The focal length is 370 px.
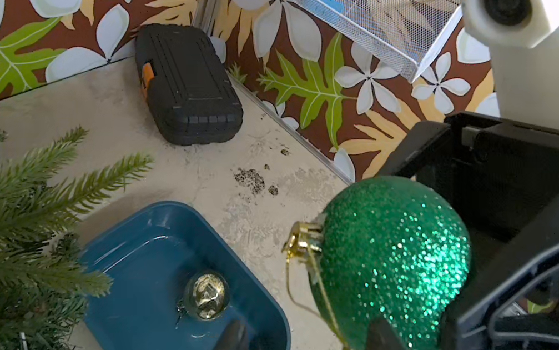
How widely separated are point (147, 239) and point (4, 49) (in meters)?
0.33

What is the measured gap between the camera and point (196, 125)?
2.030 ft

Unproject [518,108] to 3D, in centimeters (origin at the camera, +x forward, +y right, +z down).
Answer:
(16.7, 11.4, -3.0)

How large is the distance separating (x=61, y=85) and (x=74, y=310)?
0.47 m

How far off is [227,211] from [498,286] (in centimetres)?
52.6

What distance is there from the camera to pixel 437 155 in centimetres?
17.7

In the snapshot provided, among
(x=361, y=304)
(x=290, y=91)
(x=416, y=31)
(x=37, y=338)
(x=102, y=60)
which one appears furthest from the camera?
(x=290, y=91)

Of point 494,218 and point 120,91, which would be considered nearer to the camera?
point 494,218

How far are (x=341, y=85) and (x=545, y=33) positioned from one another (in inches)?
24.75

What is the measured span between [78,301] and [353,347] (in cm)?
23.4

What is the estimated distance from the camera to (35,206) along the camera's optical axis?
21.5cm

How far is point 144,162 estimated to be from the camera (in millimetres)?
208

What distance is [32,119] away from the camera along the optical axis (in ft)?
1.91

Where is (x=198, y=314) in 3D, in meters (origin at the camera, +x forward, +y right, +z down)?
(0.472, -0.094, 0.151)

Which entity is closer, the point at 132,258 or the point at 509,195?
the point at 509,195

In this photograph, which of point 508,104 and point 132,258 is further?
point 132,258

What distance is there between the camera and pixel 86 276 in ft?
0.77

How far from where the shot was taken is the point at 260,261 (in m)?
0.59

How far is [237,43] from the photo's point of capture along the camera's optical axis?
0.84 metres

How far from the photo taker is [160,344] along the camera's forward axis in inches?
18.68

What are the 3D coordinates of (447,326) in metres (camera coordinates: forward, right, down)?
(0.109, 0.049, 0.040)

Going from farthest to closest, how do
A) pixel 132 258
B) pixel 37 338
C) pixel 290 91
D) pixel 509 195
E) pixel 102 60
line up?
pixel 290 91 → pixel 102 60 → pixel 132 258 → pixel 37 338 → pixel 509 195

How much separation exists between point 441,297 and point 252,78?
803mm
